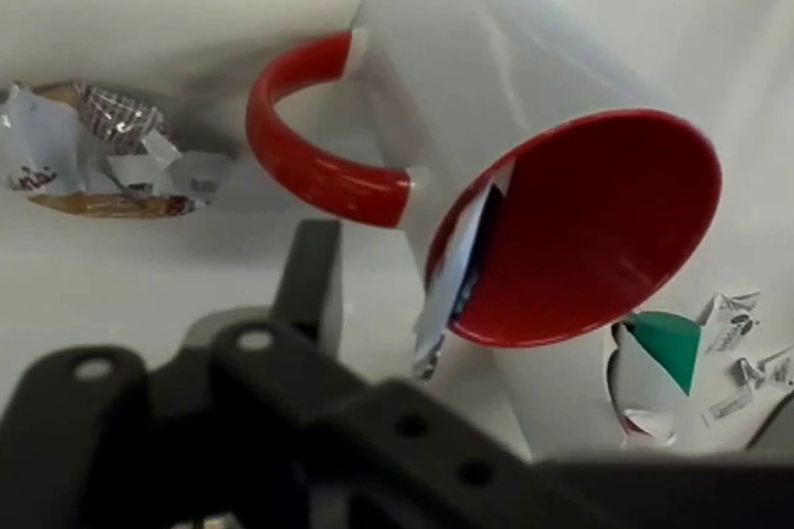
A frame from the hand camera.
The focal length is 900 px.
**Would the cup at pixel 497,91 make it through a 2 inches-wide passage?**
No.

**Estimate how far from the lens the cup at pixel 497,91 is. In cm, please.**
23.6 centimeters.

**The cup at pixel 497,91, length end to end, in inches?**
5.0 inches.

